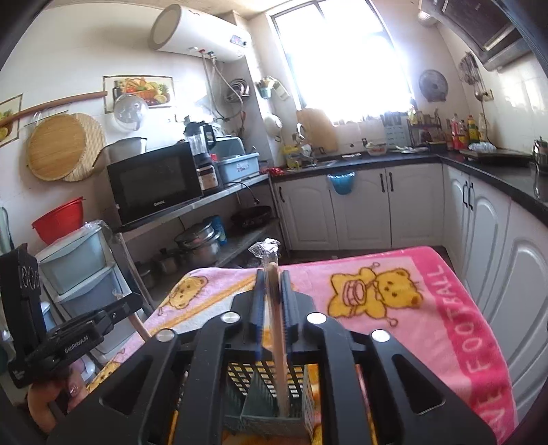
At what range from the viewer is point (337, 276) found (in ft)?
1.64

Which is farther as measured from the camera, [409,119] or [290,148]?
[290,148]

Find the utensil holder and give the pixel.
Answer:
(260, 414)

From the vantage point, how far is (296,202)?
1.58 meters

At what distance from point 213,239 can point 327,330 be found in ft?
3.43

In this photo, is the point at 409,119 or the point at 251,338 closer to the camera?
the point at 251,338

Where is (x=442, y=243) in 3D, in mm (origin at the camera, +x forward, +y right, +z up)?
(1118, 1201, -128)

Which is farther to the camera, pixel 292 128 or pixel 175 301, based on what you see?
pixel 292 128

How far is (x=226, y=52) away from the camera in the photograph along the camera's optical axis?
4.340ft

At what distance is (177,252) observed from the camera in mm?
1110

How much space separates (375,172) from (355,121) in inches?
28.75

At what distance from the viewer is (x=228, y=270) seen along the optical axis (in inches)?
26.73

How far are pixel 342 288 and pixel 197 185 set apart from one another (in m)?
0.72

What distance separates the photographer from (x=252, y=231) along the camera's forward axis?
1460 mm

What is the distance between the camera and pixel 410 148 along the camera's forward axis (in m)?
1.29

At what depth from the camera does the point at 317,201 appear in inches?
58.66

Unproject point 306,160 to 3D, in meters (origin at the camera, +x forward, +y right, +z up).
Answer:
(1.743, 0.298, 0.558)

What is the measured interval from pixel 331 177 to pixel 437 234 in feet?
2.83
